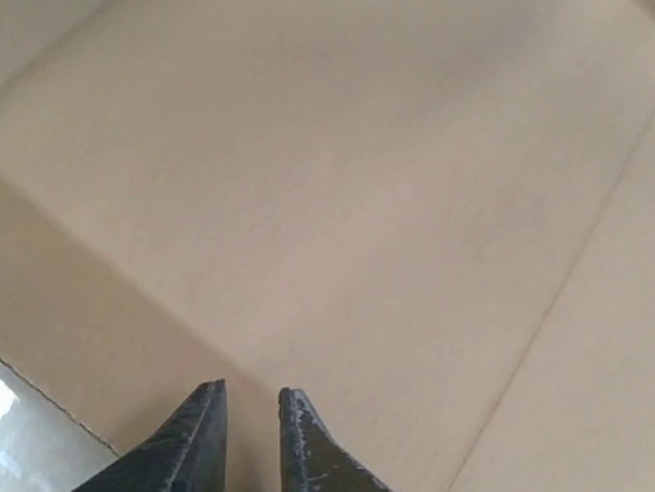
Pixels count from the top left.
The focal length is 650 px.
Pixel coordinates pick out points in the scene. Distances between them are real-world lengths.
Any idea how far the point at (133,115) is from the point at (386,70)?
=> 9.5 cm
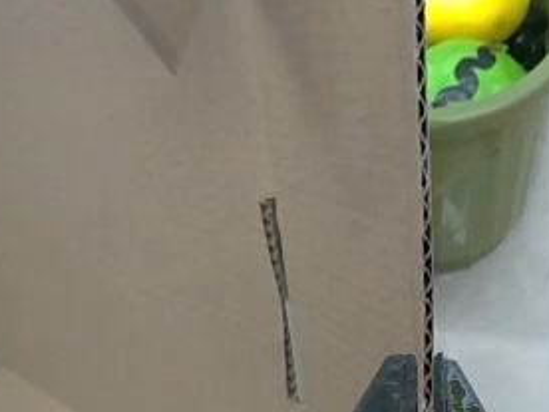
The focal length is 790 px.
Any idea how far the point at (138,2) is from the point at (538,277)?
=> 33.3 cm
